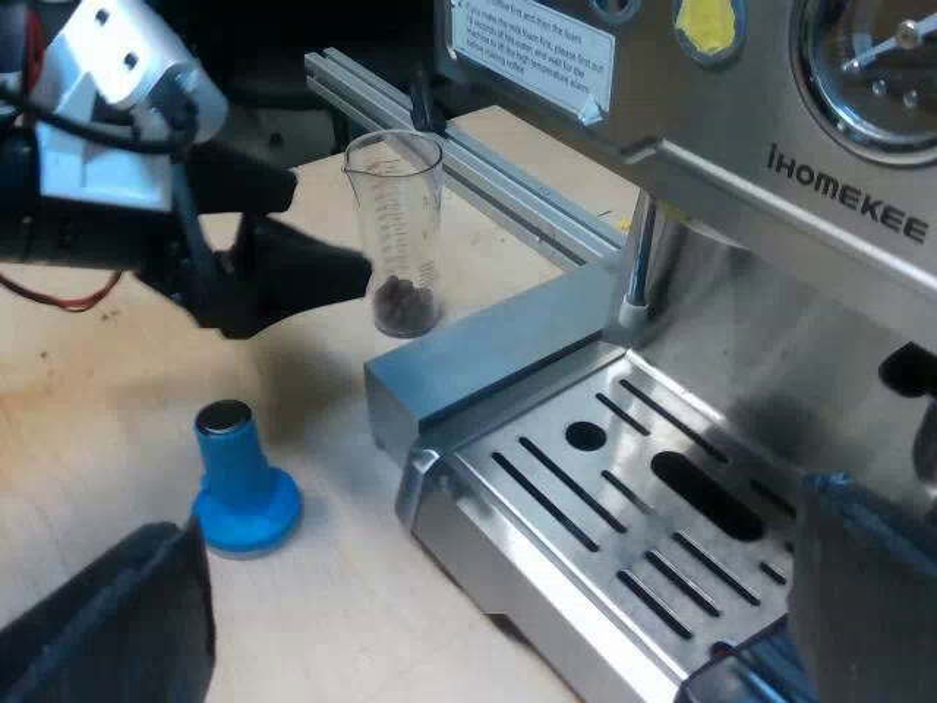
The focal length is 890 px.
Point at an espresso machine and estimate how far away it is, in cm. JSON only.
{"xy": [820, 192], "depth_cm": 18.9}
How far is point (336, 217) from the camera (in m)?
0.643
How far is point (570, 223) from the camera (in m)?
0.590
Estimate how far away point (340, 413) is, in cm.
49.4
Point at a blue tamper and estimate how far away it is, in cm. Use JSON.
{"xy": [240, 482], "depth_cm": 40.4}
